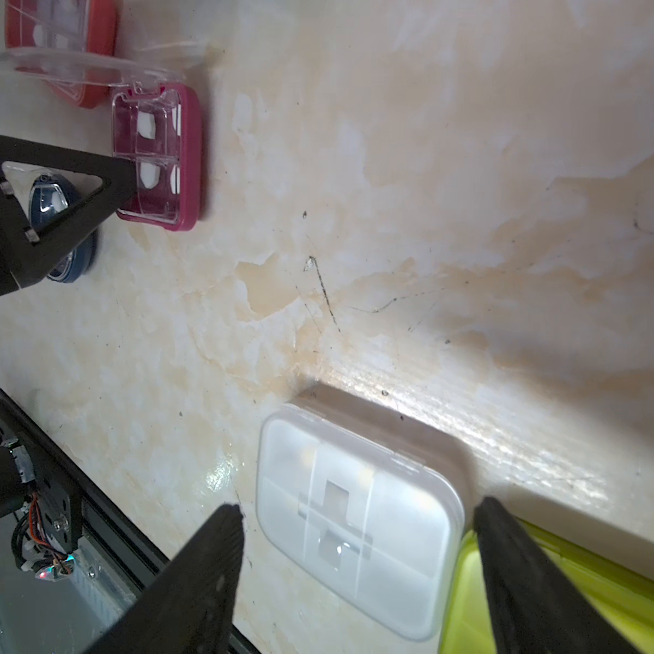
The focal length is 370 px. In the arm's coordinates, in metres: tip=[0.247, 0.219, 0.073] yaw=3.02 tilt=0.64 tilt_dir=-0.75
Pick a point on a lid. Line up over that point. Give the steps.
Lid: pixel (358, 512)
Spot straight below the gripper: (445, 434)
Offset right in the image: about -0.030 m
Offset up in the image: about -0.031 m
Image right, in the arm's axes = (cos(yaw), sin(yaw)) = (cos(3.02), sin(3.02)) = (-0.993, 0.121)
Image up, in the arm's axes = (-sin(yaw), cos(yaw)) = (-0.121, -0.993)
Move = offset right * image right + offset up * image up = -0.030 * (-0.993, 0.121) + (-0.031) * (-0.121, -0.993) = (0.034, 0.027) m
New position = tip + move = (0.247, 0.219) + (0.034, 0.027) = (0.281, 0.246) m
Length of the move = sqrt(0.034^2 + 0.027^2) = 0.043 m
Lined up before the move (within 0.02 m)? 0.043 >= 0.02, so no
